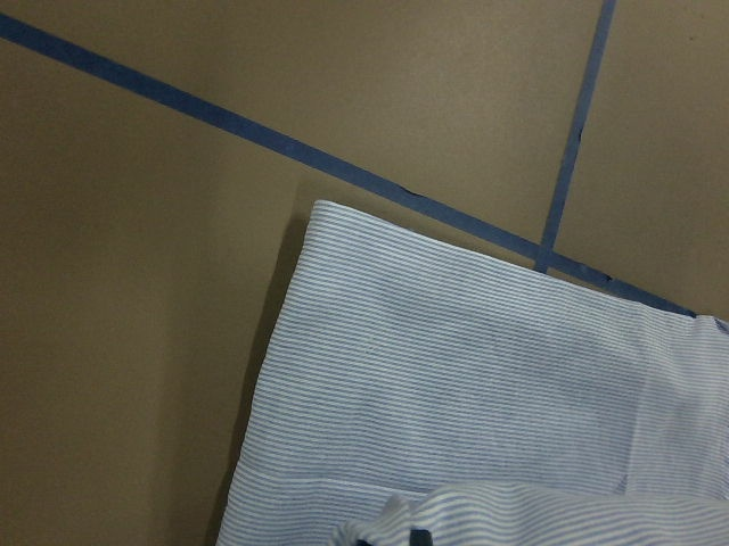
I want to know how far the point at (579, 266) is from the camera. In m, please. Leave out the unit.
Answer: 0.328
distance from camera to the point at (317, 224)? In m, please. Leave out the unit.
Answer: 0.261
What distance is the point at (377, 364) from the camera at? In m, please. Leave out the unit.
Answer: 0.272
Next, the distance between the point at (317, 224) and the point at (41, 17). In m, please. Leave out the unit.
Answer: 0.152
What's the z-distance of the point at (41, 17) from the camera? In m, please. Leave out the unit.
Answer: 0.233
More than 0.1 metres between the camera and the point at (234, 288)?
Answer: yes
